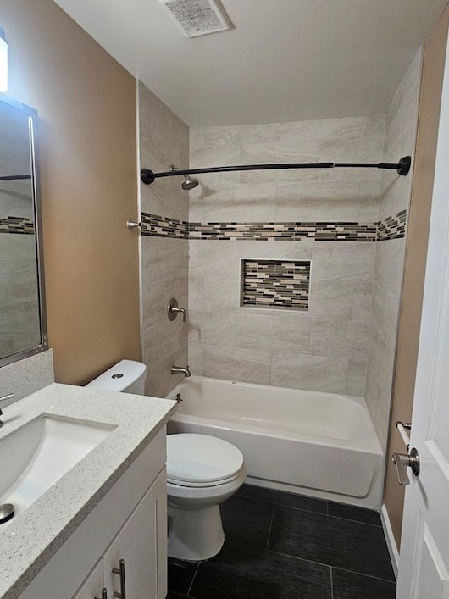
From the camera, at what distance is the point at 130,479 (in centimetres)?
93

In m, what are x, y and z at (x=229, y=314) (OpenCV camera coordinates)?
(0.04, 0.12, 2.64)

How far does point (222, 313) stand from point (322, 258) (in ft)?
3.00

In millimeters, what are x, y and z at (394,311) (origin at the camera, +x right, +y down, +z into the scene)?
(928, 63, 1724)

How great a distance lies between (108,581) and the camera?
2.83ft

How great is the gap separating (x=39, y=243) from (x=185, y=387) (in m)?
1.73

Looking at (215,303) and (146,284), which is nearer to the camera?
(146,284)

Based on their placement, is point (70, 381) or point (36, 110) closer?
point (36, 110)

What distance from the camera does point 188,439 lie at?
1734mm

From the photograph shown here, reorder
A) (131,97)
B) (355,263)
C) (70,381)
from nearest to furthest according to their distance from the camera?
1. (70,381)
2. (131,97)
3. (355,263)

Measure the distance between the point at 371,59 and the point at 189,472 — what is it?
217 cm

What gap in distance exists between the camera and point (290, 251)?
2453 millimetres

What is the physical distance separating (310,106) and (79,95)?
1427 millimetres

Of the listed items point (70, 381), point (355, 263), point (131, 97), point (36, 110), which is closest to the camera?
point (36, 110)

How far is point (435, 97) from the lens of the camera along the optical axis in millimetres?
1278

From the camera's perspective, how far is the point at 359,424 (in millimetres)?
2258

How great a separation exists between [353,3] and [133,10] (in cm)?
86

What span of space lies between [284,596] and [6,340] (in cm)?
154

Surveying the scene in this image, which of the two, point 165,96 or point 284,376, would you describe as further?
point 284,376

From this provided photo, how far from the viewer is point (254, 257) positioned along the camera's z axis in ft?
8.33

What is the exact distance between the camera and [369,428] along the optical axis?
206 centimetres

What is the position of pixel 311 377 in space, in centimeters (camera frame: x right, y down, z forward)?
(69, 62, 253)

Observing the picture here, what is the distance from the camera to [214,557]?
1556 millimetres
